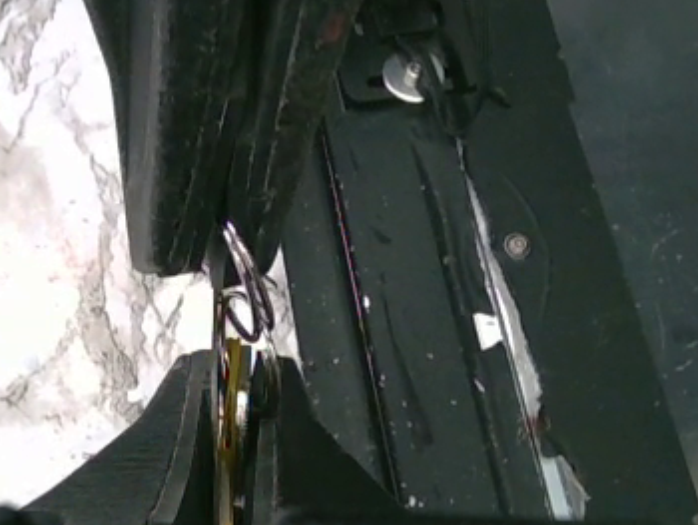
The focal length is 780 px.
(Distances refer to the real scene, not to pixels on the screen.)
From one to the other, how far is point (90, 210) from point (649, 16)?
0.302m

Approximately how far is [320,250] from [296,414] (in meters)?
0.256

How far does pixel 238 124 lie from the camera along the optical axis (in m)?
0.092

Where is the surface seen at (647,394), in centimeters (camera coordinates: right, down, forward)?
(13.0, 5.8, 35.3)

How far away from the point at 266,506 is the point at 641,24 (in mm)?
407

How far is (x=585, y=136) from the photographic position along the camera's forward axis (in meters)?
0.395

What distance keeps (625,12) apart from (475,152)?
4.72 inches

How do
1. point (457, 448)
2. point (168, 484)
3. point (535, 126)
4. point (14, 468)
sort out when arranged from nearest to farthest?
point (168, 484) < point (14, 468) < point (457, 448) < point (535, 126)

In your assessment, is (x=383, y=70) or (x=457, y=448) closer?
(x=457, y=448)

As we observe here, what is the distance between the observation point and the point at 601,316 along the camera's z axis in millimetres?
363

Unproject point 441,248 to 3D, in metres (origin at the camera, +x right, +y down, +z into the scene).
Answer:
(0.042, -0.006, 0.368)

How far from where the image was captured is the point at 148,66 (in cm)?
9.4

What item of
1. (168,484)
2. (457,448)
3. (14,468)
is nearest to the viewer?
(168,484)

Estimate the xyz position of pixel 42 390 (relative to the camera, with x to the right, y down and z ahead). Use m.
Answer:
(-0.131, 0.054, 0.322)

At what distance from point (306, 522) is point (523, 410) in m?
0.326

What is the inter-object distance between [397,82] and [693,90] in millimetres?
151

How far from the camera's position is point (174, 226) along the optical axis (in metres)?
0.097

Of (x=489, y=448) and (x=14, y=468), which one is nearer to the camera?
(x=14, y=468)

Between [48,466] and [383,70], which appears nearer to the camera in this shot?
[48,466]

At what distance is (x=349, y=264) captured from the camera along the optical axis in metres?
0.362

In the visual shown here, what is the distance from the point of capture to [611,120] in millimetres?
399

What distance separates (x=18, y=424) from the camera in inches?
12.44

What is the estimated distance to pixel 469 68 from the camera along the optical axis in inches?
15.57
